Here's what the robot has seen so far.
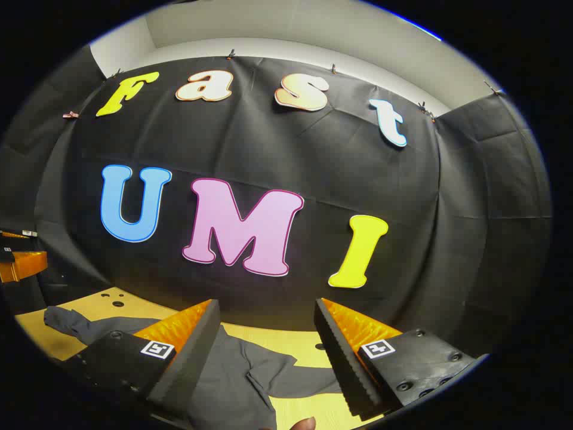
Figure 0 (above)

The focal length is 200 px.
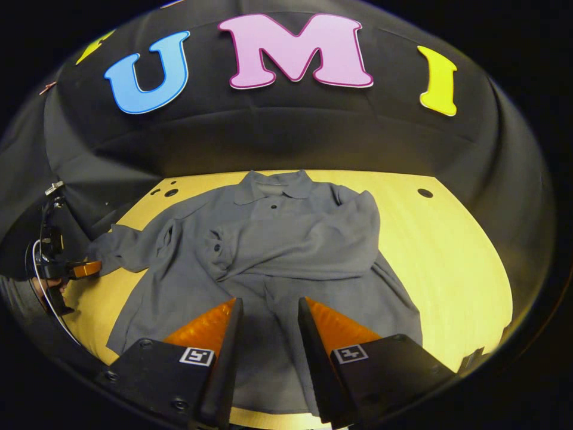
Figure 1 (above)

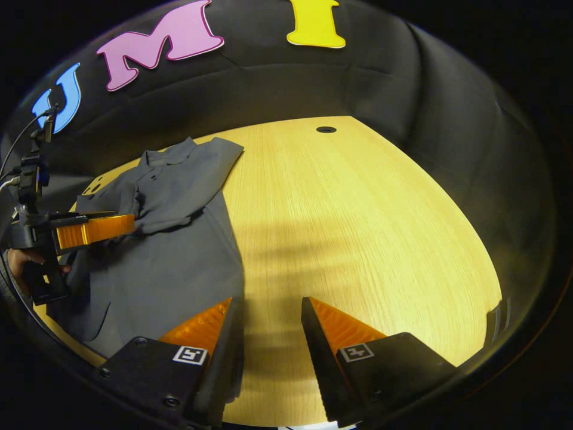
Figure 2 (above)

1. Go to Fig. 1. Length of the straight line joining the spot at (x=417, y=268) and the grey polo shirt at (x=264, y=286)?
The 3D distance between the spot at (x=417, y=268) and the grey polo shirt at (x=264, y=286) comes to 27.3 centimetres.
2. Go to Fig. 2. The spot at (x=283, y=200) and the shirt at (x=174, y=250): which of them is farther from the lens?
In terms of distance to the camera, between the spot at (x=283, y=200) and the shirt at (x=174, y=250) the larger belongs to the spot at (x=283, y=200).
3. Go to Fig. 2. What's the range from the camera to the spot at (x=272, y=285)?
The camera is separated from the spot at (x=272, y=285) by 18.1 centimetres.
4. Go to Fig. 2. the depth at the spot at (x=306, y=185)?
The distance between the camera and the spot at (x=306, y=185) comes out to 29.2 centimetres.
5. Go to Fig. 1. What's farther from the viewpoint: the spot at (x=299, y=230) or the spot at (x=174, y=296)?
Comparing the spot at (x=299, y=230) with the spot at (x=174, y=296), the object at greater depth is the spot at (x=299, y=230).
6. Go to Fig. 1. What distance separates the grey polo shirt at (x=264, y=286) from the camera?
The grey polo shirt at (x=264, y=286) lies at roughly 27.1 centimetres from the camera.
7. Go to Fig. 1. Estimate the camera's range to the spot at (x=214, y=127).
Along the camera's viewing axis, the spot at (x=214, y=127) is 47.7 centimetres out.
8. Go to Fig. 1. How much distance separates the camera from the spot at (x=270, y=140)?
The depth of the spot at (x=270, y=140) is 52.4 centimetres.
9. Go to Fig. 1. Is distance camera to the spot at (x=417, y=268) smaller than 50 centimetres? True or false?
true
